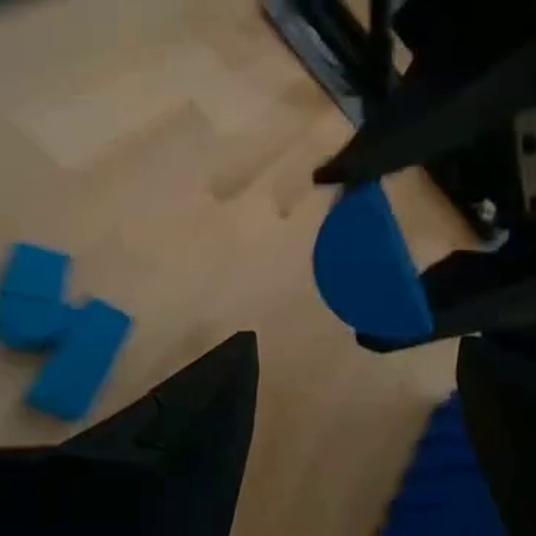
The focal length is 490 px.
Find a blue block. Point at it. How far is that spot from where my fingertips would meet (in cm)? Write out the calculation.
Where the fingertips would meet: at (360, 351), depth ≈ 10.9 cm
Blue block: at (64, 389), depth ≈ 24.6 cm
Forward = object depth − fingertip depth = 24.6 − 10.9 = 13.7 cm
Right of the fingertips ≈ -13.8 cm
Down from the fingertips ≈ 4.3 cm
Total distance = √(forward² + right² + down²) = √(13.7² + (-13.8)² + 4.3²) = 19.9 cm
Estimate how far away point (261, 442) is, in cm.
33.7
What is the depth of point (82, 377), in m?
0.25
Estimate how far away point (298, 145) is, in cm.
48.4
